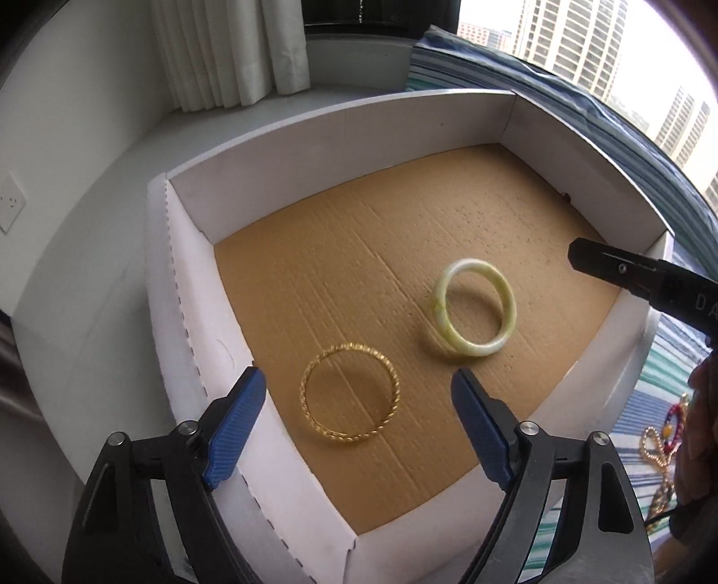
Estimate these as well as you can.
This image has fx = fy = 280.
### Does pixel x=488, y=335 lie beyond 50 centimetres of the camera?
(1) No
(2) Yes
1

### In terms of distance from the camera, does pixel x=404, y=65 exceed pixel x=545, y=227?
(1) Yes
(2) No
1

### how much further is pixel x=124, y=297 than pixel x=545, y=412 from the cam
(1) 12.7 centimetres
(2) 6.4 centimetres
2

### I want to know how far pixel x=289, y=475 is from the camera.
(1) 12.6 centimetres
(2) 26.0 centimetres
(3) 53.4 centimetres
(4) 6.1 centimetres
1

### Pixel x=322, y=532 — depth?
(1) 7.0 centimetres
(2) 10.6 centimetres
2

